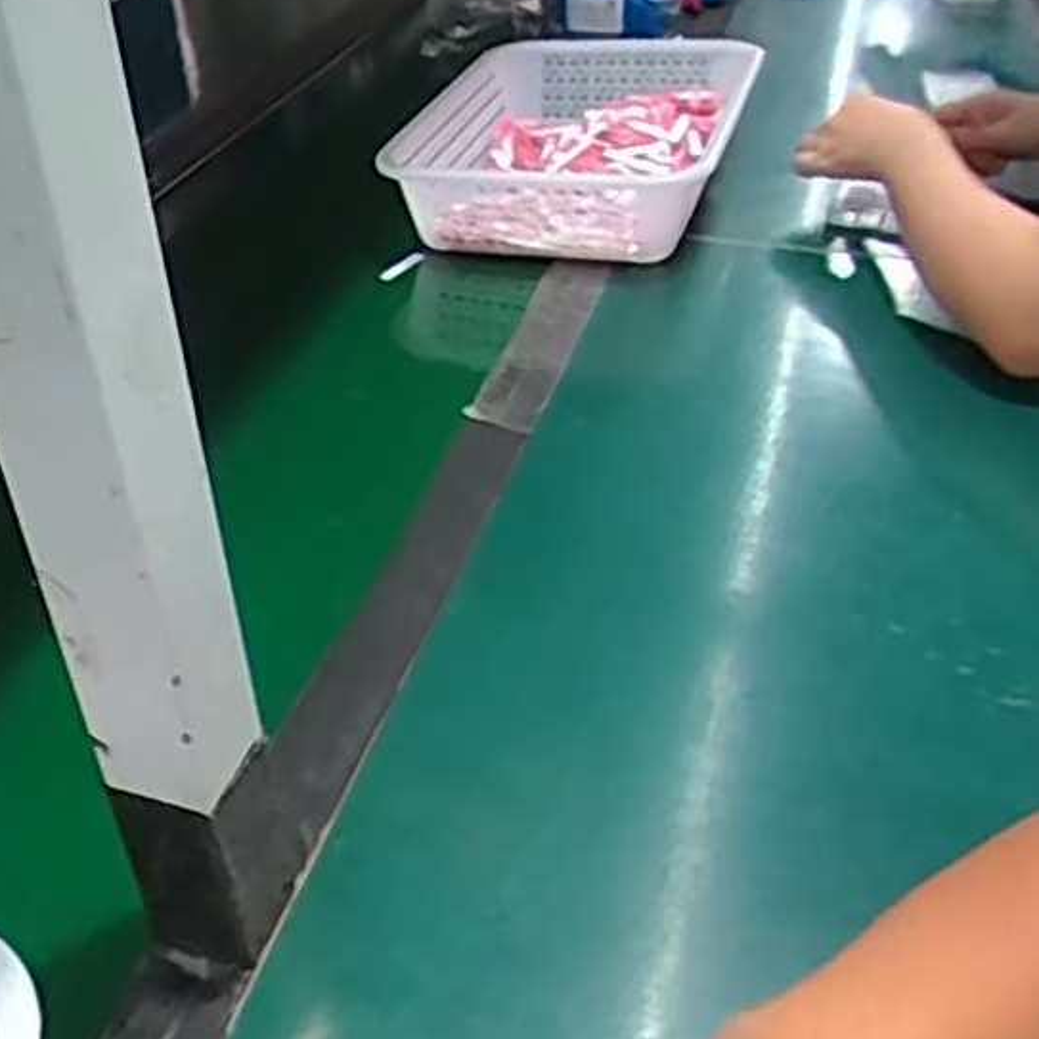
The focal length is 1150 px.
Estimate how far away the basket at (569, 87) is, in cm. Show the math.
Edges: (377, 153), (724, 153)
Real span ≈ 31.5 cm
Span in the image = 724 - 377 = 347 px
Distance from the camera = focal length · real span / span in the image = 1150 · 31.5 / 347 = 104.4 cm
